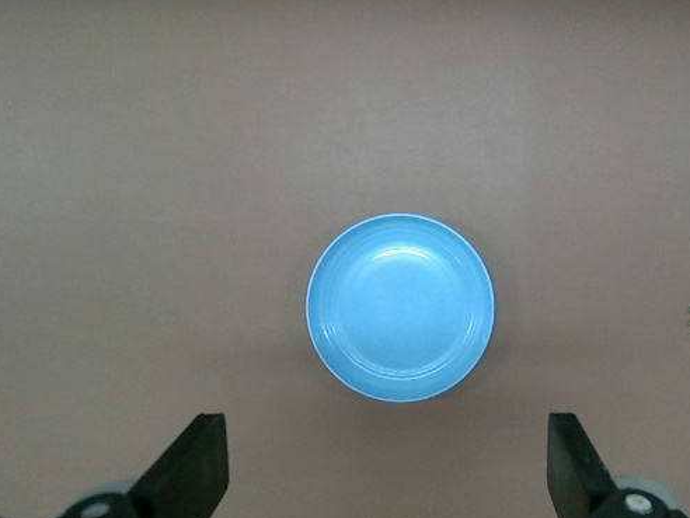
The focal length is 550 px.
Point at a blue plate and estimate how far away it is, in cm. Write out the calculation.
Location: (398, 292)
Edge pixels: (306, 307), (494, 307)
Size in the image = 494 - 306 = 188 px
Physical size ≈ 19.8 cm
Distance = focal length · physical size / size in the image = 550 · 19.8 / 188 = 57.9 cm
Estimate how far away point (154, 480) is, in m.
0.115
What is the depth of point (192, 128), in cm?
59.9
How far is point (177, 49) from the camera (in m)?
0.600
